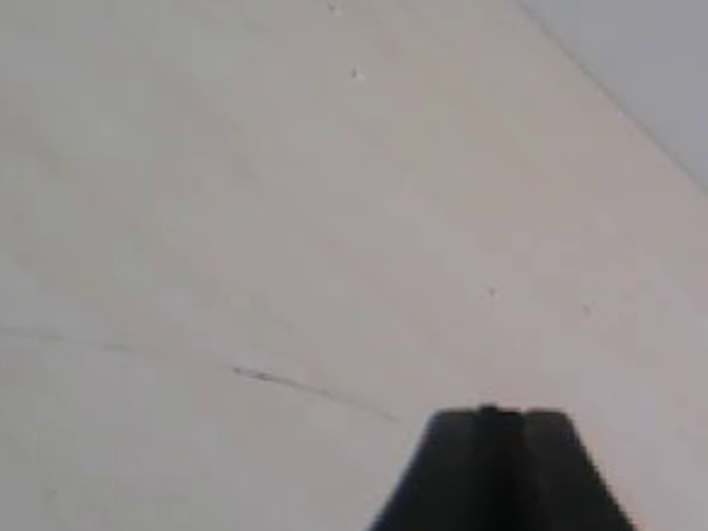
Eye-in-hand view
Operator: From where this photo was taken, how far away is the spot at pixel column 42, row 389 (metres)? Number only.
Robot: 0.324
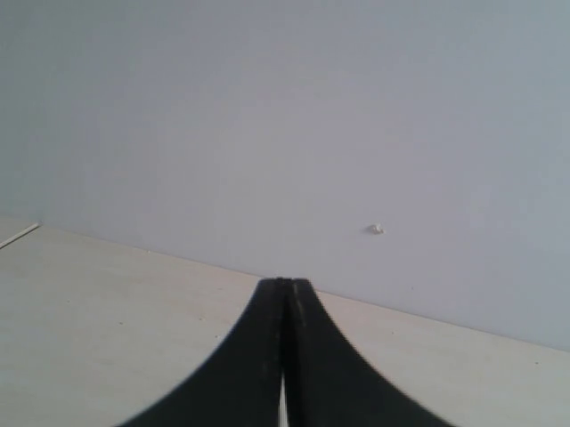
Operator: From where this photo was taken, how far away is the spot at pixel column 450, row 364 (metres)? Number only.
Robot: 0.592
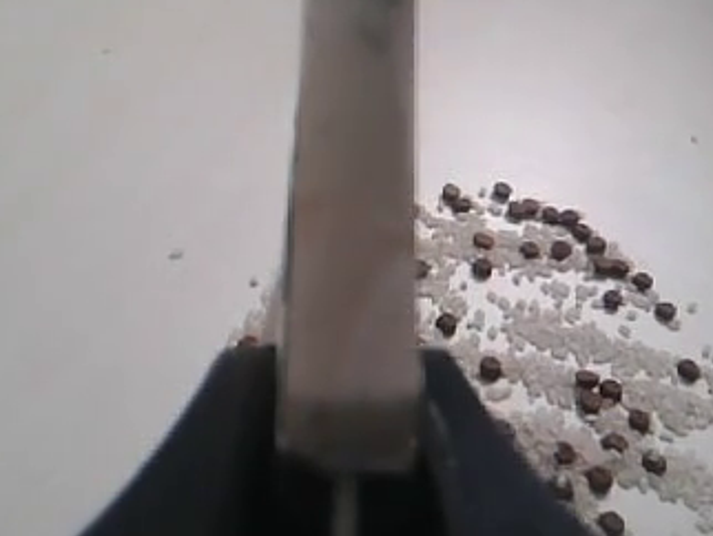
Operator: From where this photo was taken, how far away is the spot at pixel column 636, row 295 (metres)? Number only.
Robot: 0.413
